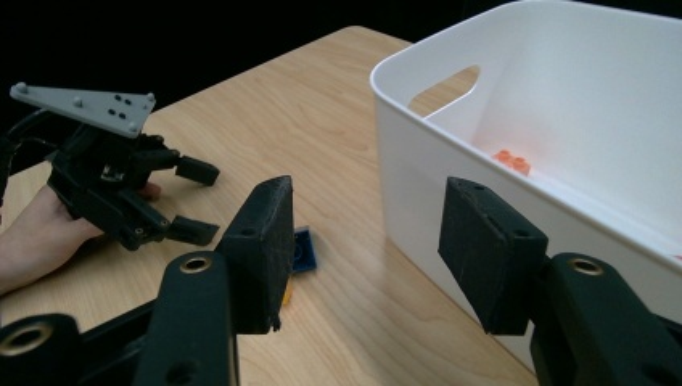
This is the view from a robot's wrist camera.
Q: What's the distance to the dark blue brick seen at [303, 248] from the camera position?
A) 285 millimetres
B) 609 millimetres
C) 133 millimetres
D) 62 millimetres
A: A
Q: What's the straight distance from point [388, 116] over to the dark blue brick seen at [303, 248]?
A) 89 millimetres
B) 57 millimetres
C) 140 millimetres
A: C
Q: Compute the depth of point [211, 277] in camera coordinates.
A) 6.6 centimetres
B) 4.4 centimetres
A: A
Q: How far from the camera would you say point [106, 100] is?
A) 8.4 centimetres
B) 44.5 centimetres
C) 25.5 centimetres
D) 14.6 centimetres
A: C
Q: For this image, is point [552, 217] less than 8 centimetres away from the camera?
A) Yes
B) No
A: B
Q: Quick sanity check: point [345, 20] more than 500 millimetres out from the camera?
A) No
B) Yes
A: B
